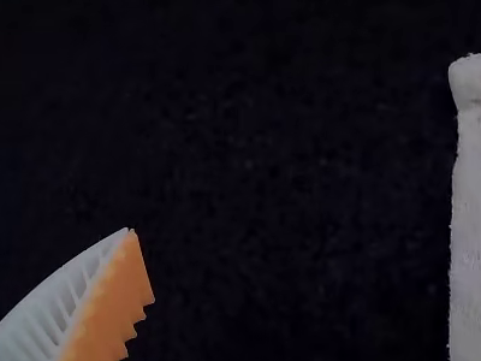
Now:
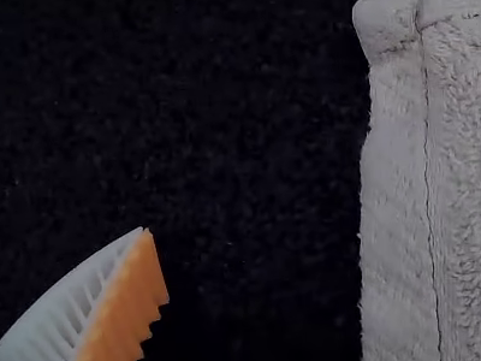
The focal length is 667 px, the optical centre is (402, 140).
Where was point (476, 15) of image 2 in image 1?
out of view
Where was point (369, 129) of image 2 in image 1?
[457, 155]
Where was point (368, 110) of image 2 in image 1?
[456, 141]
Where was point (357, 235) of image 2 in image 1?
[449, 226]
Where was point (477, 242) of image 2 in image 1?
out of view
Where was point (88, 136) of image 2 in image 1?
[240, 146]
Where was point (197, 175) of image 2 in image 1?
[330, 180]
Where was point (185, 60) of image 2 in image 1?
[320, 96]
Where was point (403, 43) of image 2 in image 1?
out of view
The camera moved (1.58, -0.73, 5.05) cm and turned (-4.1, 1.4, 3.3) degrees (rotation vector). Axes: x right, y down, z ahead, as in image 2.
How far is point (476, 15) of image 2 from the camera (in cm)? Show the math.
Match in image 1: out of view, so can't triangulate
Estimated depth ≈ 12.5 cm
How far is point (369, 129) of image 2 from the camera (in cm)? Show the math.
Match in image 1: (457, 155)
Lens distortion: small
Without the rotation = (457, 155) rotated by (4.1, -1.4, -3.3) degrees = (440, 105)
Shift in x = 440 - 369 = 71 px
Pixels from centre = 440 - 402 = 38 px
Depth = (focal length · move right - pixels from centre · move ahead) / shift = (667 · 1.58 - 38 · 5.05) / 71 = (1053.86 - 191.9) / 71 = 861.96 / 71 = 12.1 cm
